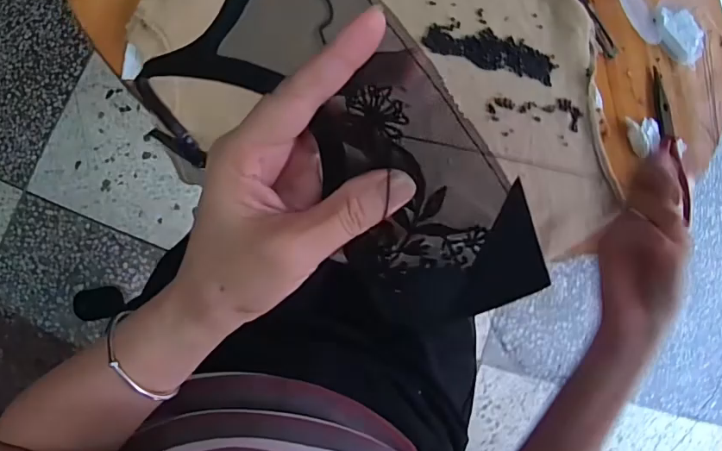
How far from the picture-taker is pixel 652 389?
4.099 ft

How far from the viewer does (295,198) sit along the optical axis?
0.240 meters

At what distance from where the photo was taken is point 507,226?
0.223m

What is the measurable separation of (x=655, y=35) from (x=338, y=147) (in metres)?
0.517

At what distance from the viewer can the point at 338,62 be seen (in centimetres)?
19.1

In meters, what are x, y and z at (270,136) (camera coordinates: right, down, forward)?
(-0.034, -0.034, 0.199)

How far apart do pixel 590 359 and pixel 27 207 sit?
3.627 ft

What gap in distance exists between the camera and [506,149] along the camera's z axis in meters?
0.456

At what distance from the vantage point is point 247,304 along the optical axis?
0.703ft

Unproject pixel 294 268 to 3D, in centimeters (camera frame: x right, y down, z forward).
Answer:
(-2.6, 1.7, 20.4)

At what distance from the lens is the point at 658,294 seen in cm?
30.3

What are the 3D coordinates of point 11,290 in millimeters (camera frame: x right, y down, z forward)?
(-730, 160, 948)

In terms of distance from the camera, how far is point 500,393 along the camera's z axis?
45.85 inches

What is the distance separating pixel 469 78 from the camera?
18.22 inches
